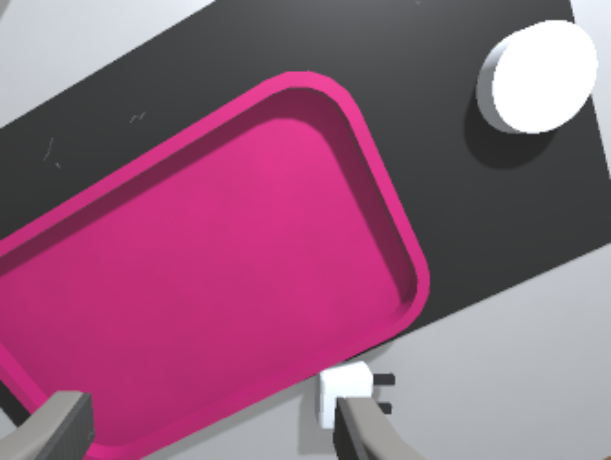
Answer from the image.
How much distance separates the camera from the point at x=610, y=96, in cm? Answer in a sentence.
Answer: The distance from the camera to the point at x=610, y=96 is 24.6 cm.
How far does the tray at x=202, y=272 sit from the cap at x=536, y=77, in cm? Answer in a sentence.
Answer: The cap at x=536, y=77 and the tray at x=202, y=272 sit about 20.2 cm from each other.
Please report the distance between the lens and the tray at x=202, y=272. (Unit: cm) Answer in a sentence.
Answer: Looking through the camera, the tray at x=202, y=272 is about 22.3 cm away.
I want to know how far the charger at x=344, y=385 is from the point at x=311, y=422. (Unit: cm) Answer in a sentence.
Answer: The charger at x=344, y=385 and the point at x=311, y=422 sit about 5.1 cm from each other.
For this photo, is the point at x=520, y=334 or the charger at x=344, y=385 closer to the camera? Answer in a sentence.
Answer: Of the point at x=520, y=334 and the charger at x=344, y=385, the shallower in depth is the charger at x=344, y=385.
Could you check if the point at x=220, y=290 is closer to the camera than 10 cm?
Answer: no
